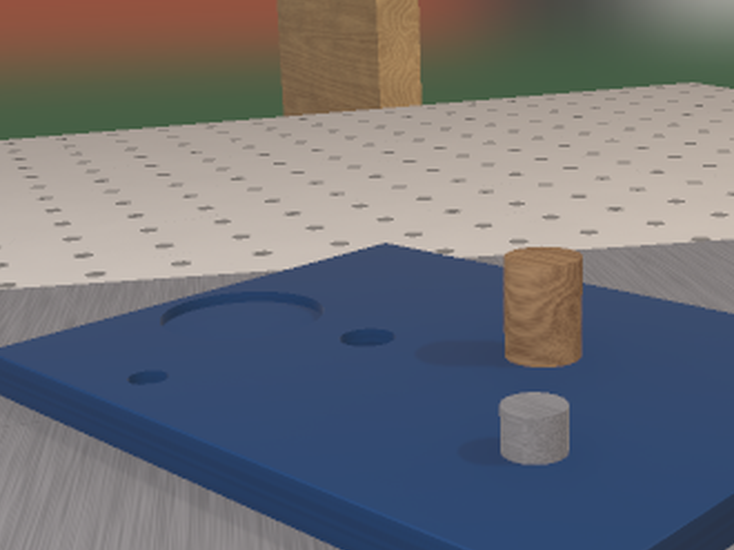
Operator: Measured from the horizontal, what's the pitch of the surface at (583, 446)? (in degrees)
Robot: 0°
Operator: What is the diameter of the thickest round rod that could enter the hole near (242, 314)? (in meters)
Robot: 0.051 m
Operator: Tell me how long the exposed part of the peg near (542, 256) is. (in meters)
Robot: 0.028 m
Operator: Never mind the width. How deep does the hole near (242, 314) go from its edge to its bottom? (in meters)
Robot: 0.004 m
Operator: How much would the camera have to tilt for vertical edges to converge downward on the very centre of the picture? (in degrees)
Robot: 75°
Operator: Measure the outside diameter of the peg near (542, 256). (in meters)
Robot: 0.021 m
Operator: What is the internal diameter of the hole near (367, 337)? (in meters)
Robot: 0.017 m
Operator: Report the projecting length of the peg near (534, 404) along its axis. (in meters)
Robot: 0.011 m
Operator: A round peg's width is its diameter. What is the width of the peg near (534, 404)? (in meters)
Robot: 0.015 m
